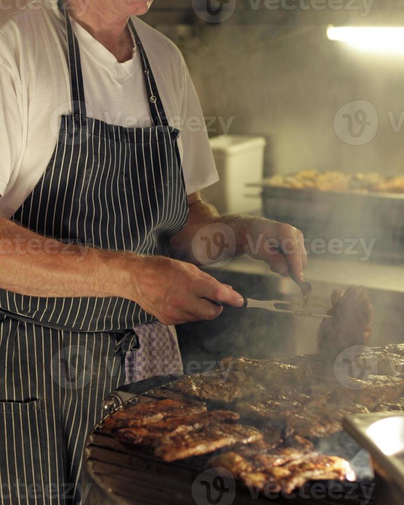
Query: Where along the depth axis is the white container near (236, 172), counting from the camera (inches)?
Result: 102.8 in
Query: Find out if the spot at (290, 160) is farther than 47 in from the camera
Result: Yes
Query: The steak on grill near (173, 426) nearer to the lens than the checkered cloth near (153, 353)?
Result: Yes
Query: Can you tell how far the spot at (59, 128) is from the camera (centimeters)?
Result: 151.6 cm
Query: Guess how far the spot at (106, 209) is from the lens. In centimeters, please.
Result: 158.3 cm
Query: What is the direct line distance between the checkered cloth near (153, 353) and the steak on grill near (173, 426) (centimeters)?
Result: 37.4 cm
